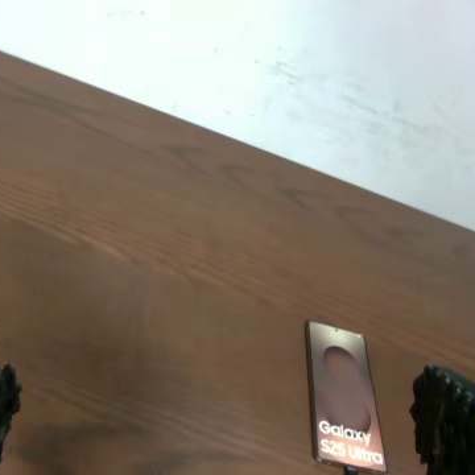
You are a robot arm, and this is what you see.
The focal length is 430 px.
| the phone fingertip range (inches) | 15.9 |
